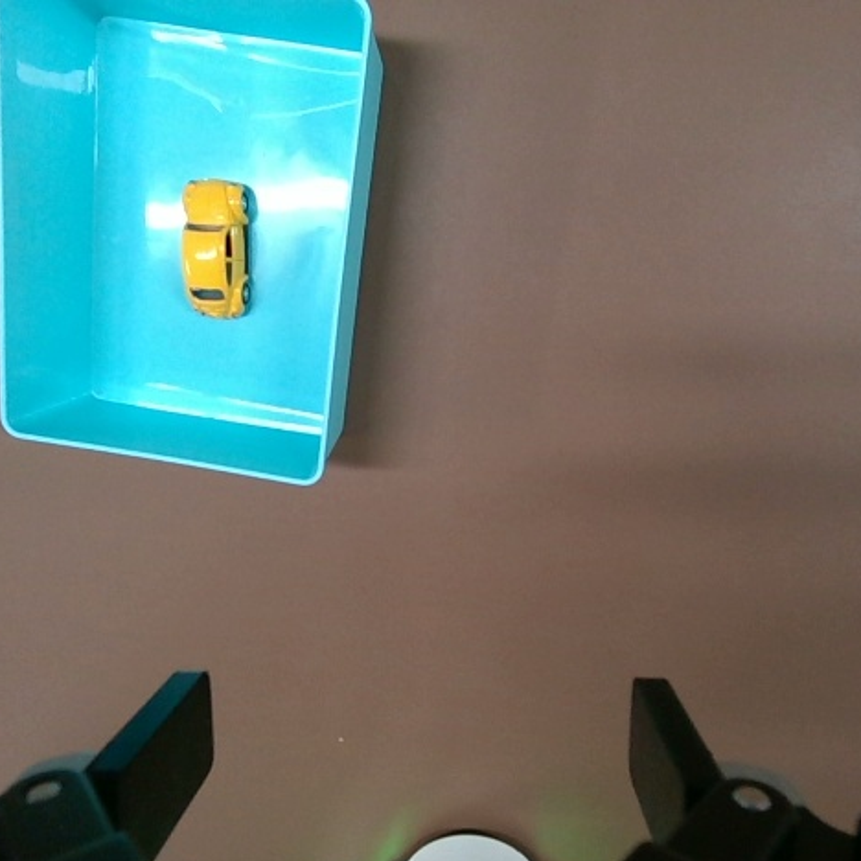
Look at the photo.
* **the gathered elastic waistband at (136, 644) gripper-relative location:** Not visible.
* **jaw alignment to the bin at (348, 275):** Left by 7.7 centimeters, up by 15.7 centimeters.
